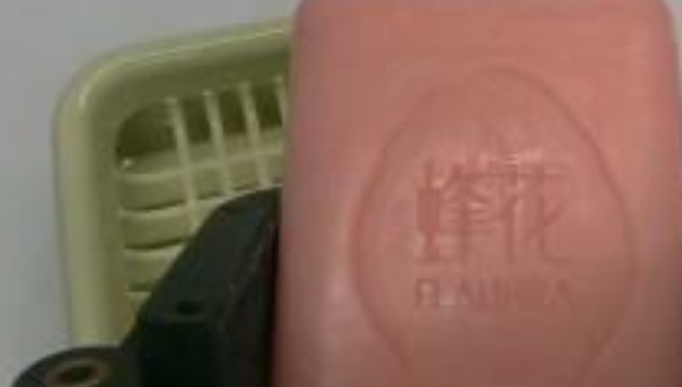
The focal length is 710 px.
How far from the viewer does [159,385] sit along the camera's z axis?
70mm

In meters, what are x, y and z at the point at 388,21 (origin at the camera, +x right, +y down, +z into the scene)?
(0.006, -0.021, 0.089)

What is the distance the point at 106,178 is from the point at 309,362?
10.1 cm

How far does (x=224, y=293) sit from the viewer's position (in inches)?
2.88

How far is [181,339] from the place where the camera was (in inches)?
2.72

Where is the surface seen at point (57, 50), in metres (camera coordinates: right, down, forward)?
(-0.079, -0.040, 0.207)

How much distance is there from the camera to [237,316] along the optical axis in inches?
2.92

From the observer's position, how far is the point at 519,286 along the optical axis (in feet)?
0.258

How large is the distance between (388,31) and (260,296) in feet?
0.117

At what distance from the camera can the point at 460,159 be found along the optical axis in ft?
0.271

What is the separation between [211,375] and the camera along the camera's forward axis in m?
0.070

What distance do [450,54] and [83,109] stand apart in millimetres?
105

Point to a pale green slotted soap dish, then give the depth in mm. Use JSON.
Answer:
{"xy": [152, 155], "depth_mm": 178}

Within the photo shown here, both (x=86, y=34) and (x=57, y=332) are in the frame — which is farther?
(x=86, y=34)

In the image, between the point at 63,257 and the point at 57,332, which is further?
the point at 57,332

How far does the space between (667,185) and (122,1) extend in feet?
0.573

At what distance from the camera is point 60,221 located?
0.156 meters

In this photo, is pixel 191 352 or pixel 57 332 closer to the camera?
pixel 191 352
